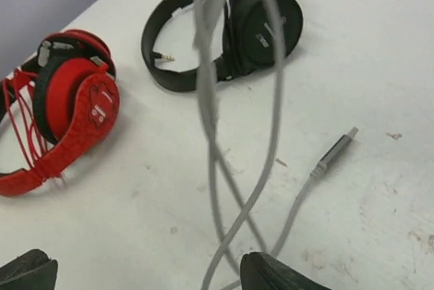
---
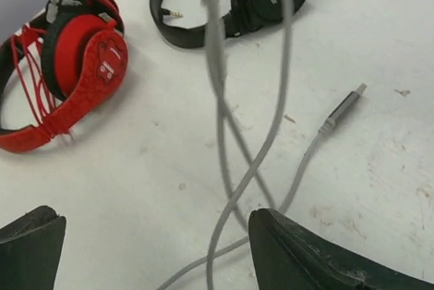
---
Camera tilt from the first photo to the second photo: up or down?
down
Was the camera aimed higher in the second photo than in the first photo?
no
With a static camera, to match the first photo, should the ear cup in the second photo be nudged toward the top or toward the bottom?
toward the bottom
